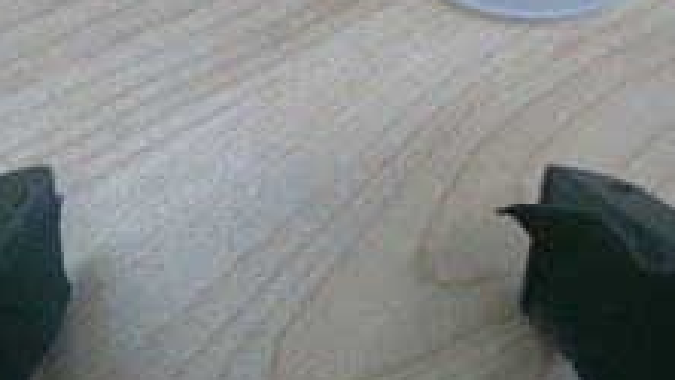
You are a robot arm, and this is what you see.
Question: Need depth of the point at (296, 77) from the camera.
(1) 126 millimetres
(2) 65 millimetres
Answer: (1) 126 millimetres

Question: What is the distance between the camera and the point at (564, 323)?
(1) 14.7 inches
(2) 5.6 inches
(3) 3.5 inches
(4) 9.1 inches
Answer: (3) 3.5 inches

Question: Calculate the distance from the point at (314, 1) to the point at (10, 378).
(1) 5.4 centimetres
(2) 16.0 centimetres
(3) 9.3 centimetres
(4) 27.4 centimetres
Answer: (3) 9.3 centimetres

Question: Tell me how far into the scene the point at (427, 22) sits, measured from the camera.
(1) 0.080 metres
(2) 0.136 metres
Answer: (2) 0.136 metres

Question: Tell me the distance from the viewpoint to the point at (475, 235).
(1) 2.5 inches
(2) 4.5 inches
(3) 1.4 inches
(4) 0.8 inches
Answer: (2) 4.5 inches

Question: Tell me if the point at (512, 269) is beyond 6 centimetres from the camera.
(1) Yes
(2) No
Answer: (1) Yes

